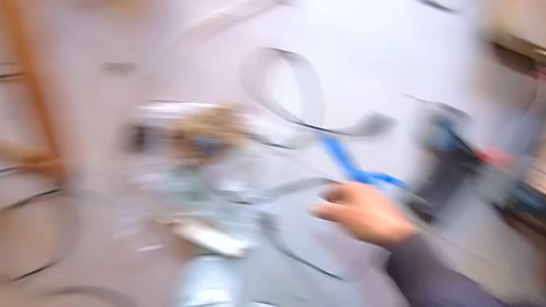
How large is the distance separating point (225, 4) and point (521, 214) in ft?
2.59

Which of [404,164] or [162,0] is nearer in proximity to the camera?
[162,0]

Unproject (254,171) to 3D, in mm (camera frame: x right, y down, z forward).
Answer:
(-36, 35, 646)

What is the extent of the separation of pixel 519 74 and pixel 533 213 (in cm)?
30.5

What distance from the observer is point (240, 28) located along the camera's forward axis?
670 millimetres

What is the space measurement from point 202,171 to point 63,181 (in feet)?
0.85

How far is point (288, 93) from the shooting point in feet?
2.19

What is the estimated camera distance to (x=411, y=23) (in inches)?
28.32

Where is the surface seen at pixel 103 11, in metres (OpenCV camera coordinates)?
(-0.311, -0.259, 0.625)

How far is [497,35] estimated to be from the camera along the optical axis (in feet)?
2.30

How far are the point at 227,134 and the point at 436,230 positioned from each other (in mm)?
505

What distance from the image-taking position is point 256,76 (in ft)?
2.18

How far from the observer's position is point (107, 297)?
2.004 ft

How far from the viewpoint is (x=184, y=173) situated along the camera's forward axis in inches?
24.43

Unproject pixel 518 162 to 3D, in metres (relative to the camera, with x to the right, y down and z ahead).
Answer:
(0.507, 0.020, 0.692)

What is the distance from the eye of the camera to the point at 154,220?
61.9 centimetres

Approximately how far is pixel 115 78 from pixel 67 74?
7.8 cm

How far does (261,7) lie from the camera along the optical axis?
67.2 centimetres

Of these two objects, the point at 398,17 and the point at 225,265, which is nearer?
the point at 225,265

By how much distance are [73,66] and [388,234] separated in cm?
58.8
